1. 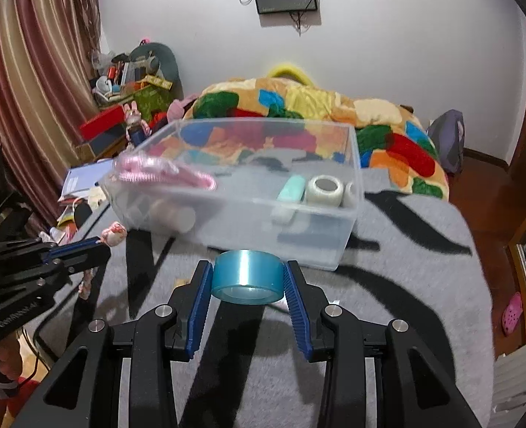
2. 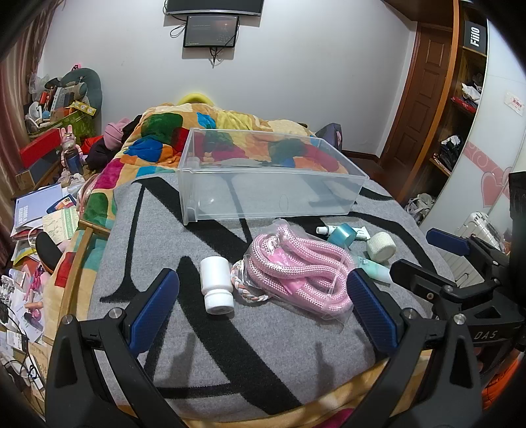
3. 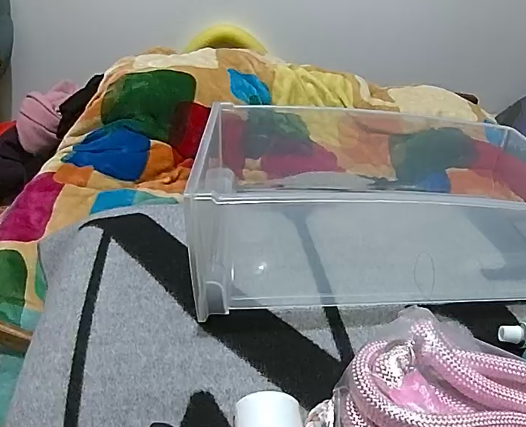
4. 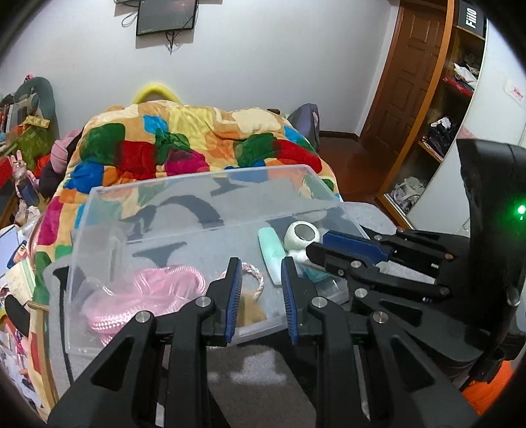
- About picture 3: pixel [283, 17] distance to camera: 163.3 cm
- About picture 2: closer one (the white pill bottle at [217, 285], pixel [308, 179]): the white pill bottle at [217, 285]
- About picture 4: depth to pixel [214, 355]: 14.0 cm
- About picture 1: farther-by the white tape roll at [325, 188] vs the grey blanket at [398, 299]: 8.5 cm
